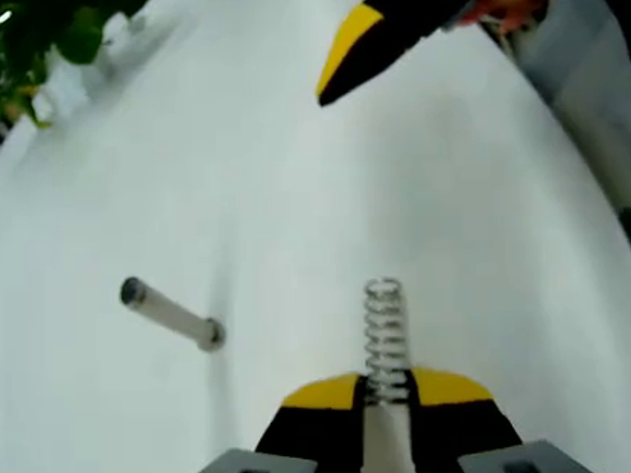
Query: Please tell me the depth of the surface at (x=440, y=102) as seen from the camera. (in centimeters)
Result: ~19 centimeters
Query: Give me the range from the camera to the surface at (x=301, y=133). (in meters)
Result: ~0.20 meters
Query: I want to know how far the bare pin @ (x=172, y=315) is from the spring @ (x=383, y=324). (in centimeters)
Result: ~9 centimeters
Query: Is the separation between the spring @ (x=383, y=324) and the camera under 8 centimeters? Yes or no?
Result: no
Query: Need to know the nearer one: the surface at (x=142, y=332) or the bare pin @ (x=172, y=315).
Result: the bare pin @ (x=172, y=315)
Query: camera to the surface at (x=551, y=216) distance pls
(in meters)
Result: ~0.13 meters
